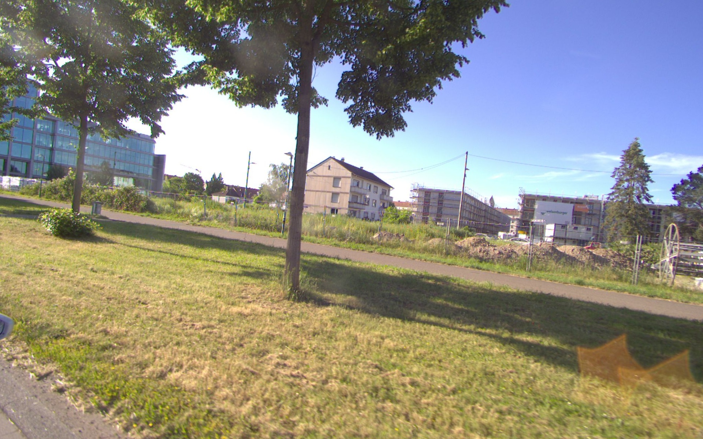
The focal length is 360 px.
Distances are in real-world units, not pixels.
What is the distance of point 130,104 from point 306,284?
9.69m

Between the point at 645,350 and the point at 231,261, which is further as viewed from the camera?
the point at 231,261

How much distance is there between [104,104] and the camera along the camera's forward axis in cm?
1284

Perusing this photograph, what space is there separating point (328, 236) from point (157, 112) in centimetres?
1039

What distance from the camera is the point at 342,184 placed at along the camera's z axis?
66.5 m

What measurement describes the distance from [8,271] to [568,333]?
9528mm

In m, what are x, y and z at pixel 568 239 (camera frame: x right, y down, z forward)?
(45.39, 1.98, 76.10)

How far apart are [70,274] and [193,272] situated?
240cm

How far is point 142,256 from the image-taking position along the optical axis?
33.5 feet

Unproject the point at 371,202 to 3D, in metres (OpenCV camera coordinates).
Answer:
(3.68, -5.33, 73.78)

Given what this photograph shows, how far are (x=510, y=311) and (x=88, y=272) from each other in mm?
8467

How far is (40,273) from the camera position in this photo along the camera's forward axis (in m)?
6.40

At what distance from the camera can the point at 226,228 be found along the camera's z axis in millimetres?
22979

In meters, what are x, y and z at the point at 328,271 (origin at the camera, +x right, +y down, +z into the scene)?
(-0.69, 1.15, 10.13)

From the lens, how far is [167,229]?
1974 centimetres

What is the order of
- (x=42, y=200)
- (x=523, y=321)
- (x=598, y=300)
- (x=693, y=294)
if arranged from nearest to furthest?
(x=523, y=321)
(x=598, y=300)
(x=693, y=294)
(x=42, y=200)

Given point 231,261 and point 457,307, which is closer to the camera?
point 457,307

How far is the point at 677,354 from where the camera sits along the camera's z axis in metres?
5.58

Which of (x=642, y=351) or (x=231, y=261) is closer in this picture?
(x=642, y=351)

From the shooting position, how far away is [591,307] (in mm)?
8378

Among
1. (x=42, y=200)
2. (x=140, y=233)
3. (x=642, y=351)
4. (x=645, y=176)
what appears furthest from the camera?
(x=645, y=176)

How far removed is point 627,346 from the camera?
5806mm

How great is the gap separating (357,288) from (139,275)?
469 centimetres
